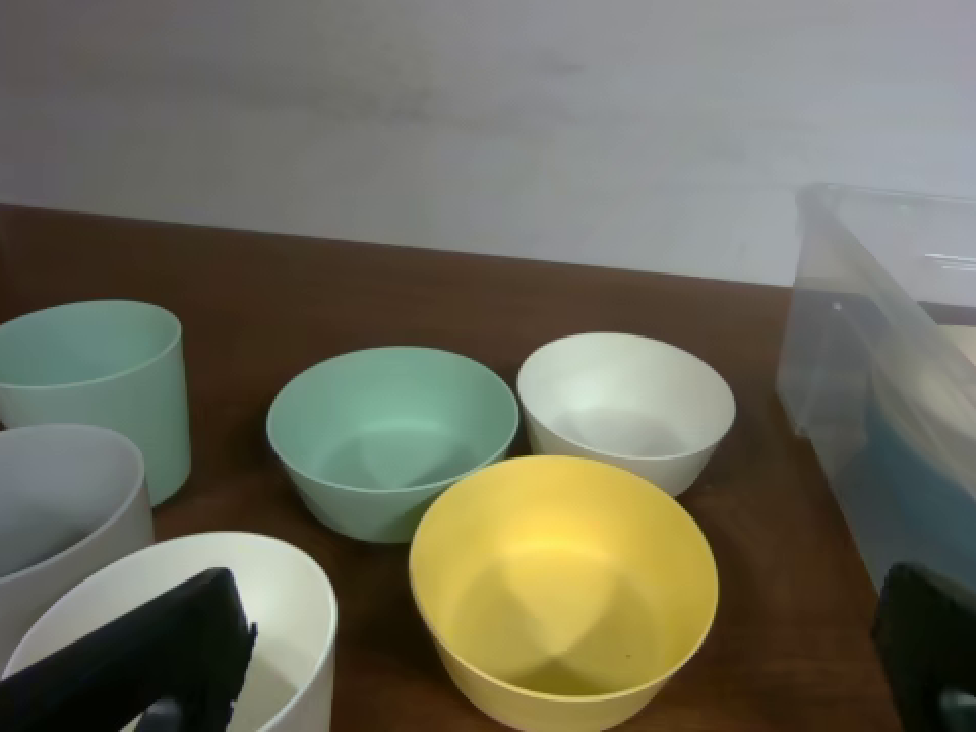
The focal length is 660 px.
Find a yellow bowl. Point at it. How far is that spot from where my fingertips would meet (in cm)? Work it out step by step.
Where the fingertips would meet: at (563, 601), depth: about 9.5 cm
Yellow bowl: at (560, 556), depth: about 30.7 cm
Forward = object depth - fingertip depth = 30.7 - 9.5 = 21.2 cm
Right of the fingertips: about -0.4 cm
Down from the fingertips: about 5.4 cm
Distance = sqrt(forward^2 + right^2 + down^2) = sqrt(21.2^2 + (-0.4)^2 + 5.4^2) = 21.9 cm
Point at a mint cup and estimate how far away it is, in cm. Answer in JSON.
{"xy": [76, 364], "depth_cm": 31.2}
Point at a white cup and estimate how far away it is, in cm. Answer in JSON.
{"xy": [31, 495], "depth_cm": 23.9}
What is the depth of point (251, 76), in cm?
54.8
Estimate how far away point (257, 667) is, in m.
0.216
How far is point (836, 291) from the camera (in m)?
0.353
